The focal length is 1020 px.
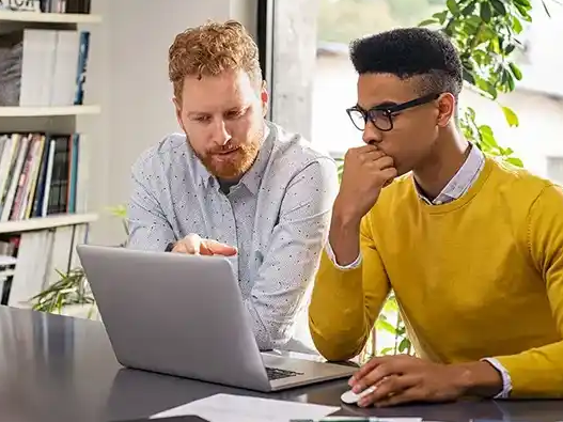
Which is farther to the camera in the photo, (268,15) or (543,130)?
(268,15)

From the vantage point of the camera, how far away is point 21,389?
4.99 ft

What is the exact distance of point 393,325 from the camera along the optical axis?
10.2 ft

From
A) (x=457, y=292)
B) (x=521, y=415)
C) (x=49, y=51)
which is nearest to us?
(x=521, y=415)

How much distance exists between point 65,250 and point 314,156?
4.66 feet

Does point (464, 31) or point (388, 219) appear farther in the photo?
point (464, 31)

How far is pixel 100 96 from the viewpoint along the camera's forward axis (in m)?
3.59

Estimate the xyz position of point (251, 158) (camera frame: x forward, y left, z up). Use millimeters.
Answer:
(2242, 66, 115)

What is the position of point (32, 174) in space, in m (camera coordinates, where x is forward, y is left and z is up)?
(3.26, 0.79, 0.12)

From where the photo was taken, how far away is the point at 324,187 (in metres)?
2.21

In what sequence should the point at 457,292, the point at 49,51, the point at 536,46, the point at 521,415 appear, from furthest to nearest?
the point at 49,51
the point at 536,46
the point at 457,292
the point at 521,415

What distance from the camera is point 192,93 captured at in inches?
85.3

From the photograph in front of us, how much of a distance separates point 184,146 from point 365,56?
713mm

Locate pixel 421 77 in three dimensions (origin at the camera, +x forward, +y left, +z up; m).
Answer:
(1.80, -0.25, 0.24)

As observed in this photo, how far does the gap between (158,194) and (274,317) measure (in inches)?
18.9

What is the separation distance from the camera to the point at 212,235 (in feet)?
7.64

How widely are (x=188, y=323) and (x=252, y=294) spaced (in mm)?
549

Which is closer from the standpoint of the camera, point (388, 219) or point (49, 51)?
point (388, 219)

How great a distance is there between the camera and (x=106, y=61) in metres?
3.59

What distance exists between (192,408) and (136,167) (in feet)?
3.72

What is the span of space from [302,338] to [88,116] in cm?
108

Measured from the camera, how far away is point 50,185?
3342 millimetres

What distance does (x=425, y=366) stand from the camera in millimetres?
1424
